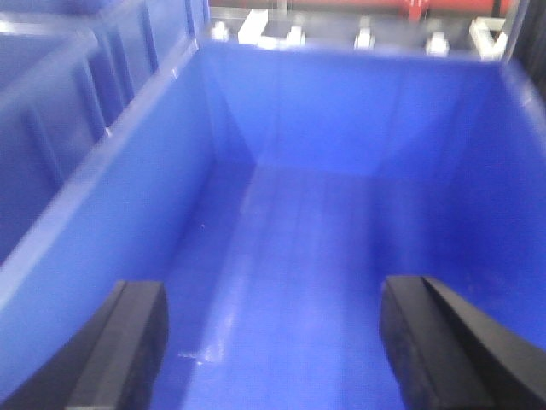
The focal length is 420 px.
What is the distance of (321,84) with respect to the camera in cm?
47.9

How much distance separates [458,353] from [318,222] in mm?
395

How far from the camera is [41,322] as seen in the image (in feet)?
0.810

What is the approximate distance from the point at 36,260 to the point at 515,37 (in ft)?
2.527

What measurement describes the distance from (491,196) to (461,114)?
109mm

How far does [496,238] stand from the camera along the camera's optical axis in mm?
385

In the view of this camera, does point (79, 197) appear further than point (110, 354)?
Yes

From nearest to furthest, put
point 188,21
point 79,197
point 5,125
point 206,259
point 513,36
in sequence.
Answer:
1. point 79,197
2. point 5,125
3. point 206,259
4. point 513,36
5. point 188,21

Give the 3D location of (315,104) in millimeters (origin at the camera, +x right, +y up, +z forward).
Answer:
(49, 101, 494)

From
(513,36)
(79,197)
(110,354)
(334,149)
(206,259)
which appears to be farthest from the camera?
(513,36)

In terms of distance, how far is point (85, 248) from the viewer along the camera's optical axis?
0.285 meters

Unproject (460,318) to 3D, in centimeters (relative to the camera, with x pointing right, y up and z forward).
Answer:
(4.0, -2.7, 9.1)

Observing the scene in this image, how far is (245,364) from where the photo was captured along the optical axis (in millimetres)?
359

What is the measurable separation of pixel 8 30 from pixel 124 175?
0.331 meters

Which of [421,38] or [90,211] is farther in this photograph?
[421,38]

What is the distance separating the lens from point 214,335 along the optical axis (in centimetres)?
37.7

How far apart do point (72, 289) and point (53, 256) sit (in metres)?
0.031

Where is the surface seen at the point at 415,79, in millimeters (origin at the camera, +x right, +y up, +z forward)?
(153, 121, 458)

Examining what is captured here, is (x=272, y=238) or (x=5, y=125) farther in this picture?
(x=272, y=238)

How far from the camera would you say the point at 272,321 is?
38.9 centimetres

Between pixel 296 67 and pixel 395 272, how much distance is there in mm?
245

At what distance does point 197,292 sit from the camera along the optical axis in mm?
409

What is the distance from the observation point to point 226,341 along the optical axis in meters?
0.373
